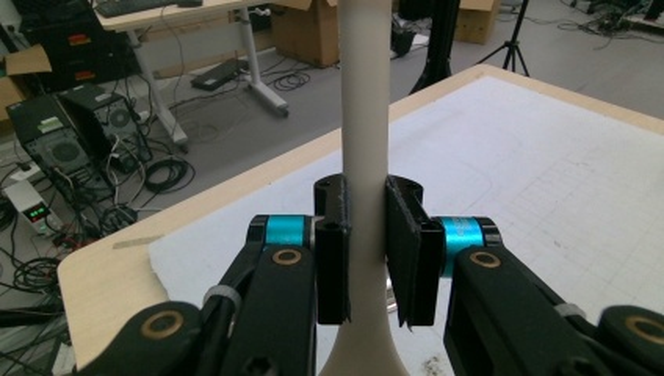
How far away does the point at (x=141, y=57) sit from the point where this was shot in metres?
1.68
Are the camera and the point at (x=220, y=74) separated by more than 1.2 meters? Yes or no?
Yes
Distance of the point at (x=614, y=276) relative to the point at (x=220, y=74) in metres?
2.37
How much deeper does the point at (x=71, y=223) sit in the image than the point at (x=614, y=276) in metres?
0.97
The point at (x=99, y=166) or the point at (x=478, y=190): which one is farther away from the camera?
point at (x=99, y=166)
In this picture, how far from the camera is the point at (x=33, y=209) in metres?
1.26
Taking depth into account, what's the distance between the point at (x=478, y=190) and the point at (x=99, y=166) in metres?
1.51
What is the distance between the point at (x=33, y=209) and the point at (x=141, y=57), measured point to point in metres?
0.86
